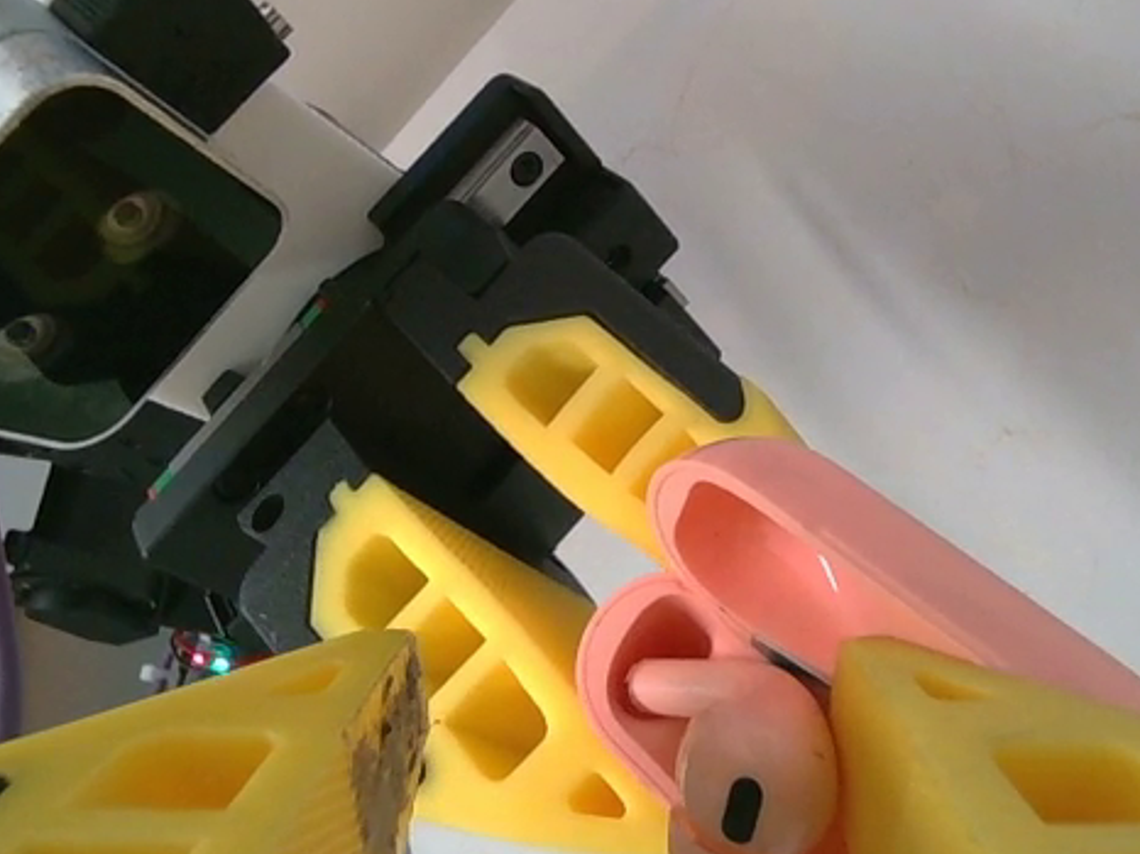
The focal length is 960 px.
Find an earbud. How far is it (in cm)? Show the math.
Position in the image: (759, 762)
Edges: (684, 795), (834, 758)
Span in pixels = sqrt((834 - 684)^2 + (795 - 758)^2) = 154 px
True span ≈ 1.4 cm
Depth = focal length * true span / span in pixels = 960 * 1.4 / 154 = 8.7 cm
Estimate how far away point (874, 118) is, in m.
0.37
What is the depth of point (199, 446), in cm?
14.5
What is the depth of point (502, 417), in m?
0.13
